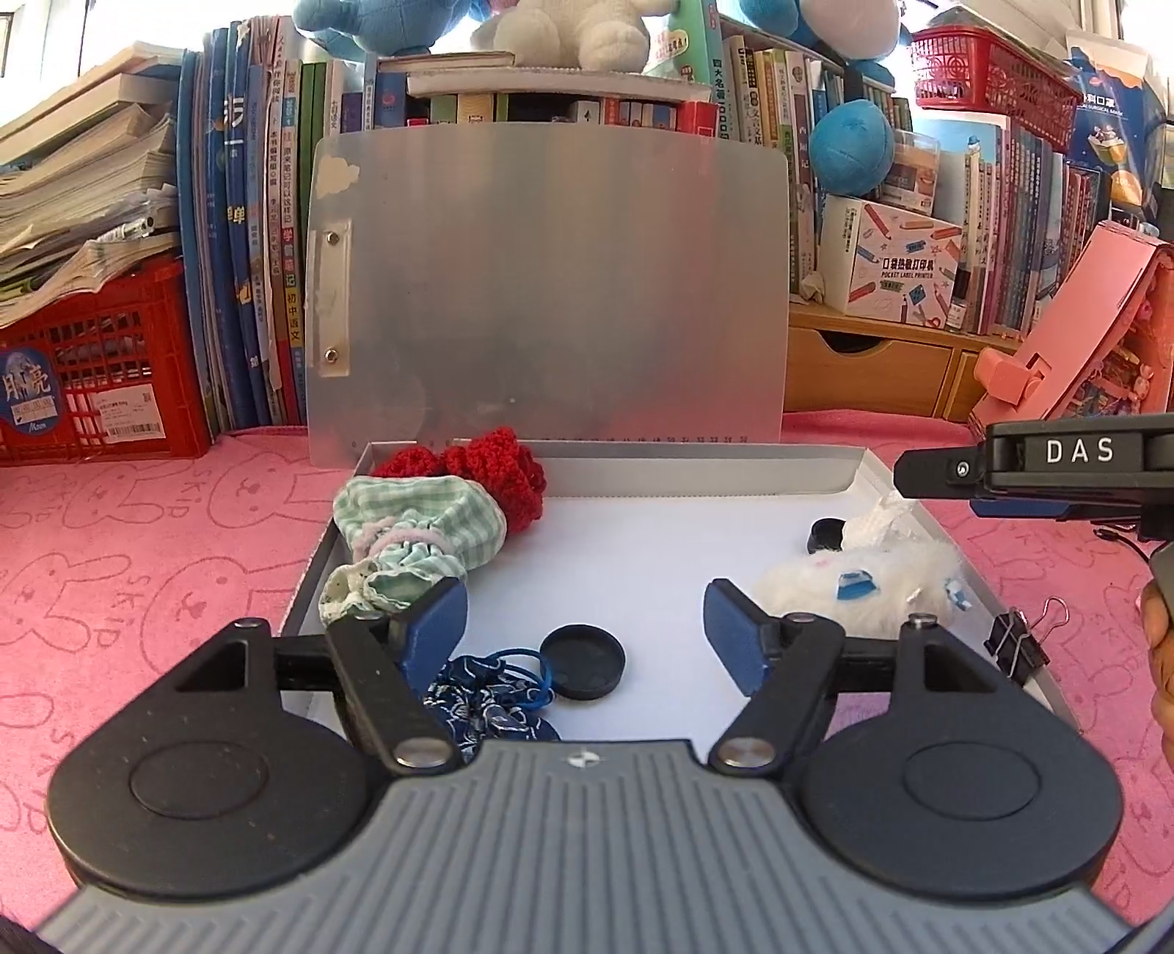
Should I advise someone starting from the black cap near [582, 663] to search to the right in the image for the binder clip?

yes

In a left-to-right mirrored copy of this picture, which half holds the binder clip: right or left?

left

